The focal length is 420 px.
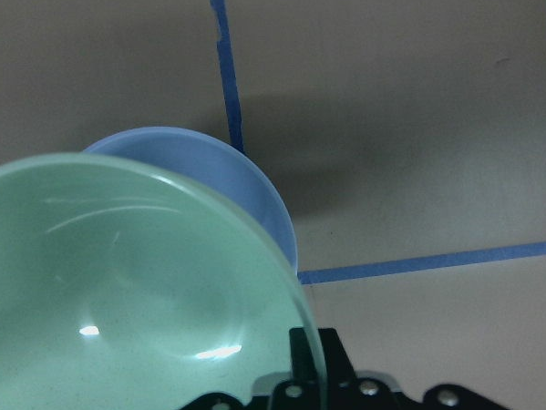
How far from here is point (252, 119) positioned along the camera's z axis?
30.3cm

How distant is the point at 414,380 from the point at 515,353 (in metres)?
0.081

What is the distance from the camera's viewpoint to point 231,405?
4.16 inches

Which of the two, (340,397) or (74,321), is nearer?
(340,397)

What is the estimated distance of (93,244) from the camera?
0.608 feet

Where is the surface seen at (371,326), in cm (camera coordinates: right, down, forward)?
(7.5, 9.3, 32.0)

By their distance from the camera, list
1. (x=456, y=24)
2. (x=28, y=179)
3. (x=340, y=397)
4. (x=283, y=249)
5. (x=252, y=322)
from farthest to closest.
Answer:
(x=456, y=24) → (x=283, y=249) → (x=252, y=322) → (x=28, y=179) → (x=340, y=397)

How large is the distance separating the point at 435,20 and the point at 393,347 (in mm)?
242

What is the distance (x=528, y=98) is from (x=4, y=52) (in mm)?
374

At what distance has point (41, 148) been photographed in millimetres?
305

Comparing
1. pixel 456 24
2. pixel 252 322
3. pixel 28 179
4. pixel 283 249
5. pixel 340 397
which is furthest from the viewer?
pixel 456 24

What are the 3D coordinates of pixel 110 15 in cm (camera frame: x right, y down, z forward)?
(-11.3, -13.2, 29.5)

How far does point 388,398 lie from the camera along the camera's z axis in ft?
0.361

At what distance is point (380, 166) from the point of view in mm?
307

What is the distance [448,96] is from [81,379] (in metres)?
0.285

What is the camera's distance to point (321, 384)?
12.1 cm

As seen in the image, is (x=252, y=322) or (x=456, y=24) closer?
(x=252, y=322)

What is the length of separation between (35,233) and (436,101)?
0.263 m

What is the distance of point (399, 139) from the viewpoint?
30.4 cm

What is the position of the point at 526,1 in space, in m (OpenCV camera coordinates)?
(0.179, -0.144, 0.293)

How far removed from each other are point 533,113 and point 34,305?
1.093 feet

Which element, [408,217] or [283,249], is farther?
[408,217]

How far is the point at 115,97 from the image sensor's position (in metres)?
0.301
